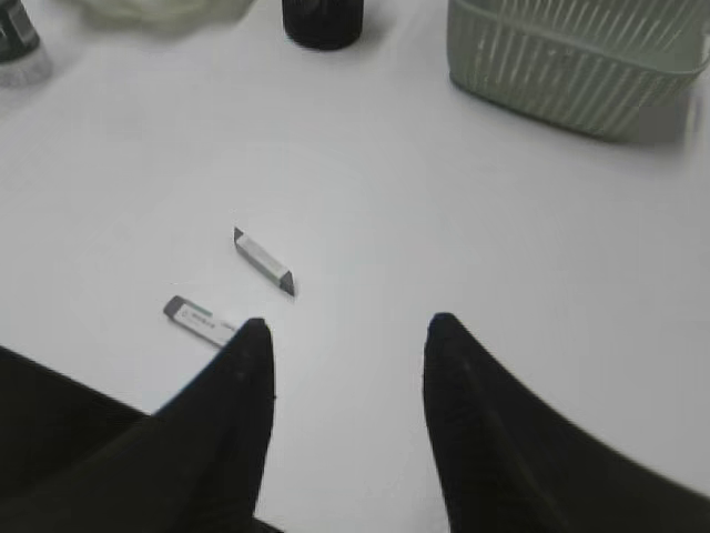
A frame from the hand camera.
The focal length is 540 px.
Input: Please estimate the fingertips' distance from the bottle near (x=322, y=24). Reply in plain English.
Output: About 42.7 centimetres straight-line.
Input: From what the wrist cam shows, up or down to be dead-on the basket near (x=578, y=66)? Reply in plain English.
Output: Head up to aim at the basket.
Input: Determine the left-right offset of the basket from the fingertips. Reply in plain English.
Output: Just about 17.3 centimetres right.
Input: What forward advance puts the fingertips level with the basket? Reply in plain English.
Output: The basket is 31.8 centimetres ahead.
